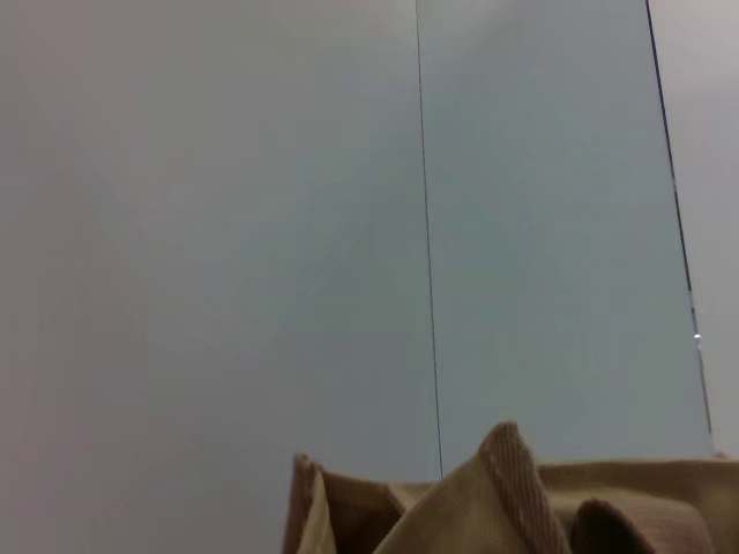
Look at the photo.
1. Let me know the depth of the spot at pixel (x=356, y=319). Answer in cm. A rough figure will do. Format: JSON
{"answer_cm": 59}
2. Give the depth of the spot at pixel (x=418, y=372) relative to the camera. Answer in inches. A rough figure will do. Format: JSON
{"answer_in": 24}
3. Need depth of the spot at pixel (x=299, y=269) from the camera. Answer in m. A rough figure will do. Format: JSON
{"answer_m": 0.56}
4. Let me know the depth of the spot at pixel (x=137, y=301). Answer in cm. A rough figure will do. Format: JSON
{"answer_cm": 47}
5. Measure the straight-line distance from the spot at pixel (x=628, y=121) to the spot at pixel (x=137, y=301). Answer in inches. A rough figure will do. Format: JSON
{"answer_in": 28}
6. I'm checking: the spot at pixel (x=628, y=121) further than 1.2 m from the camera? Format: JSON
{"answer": false}
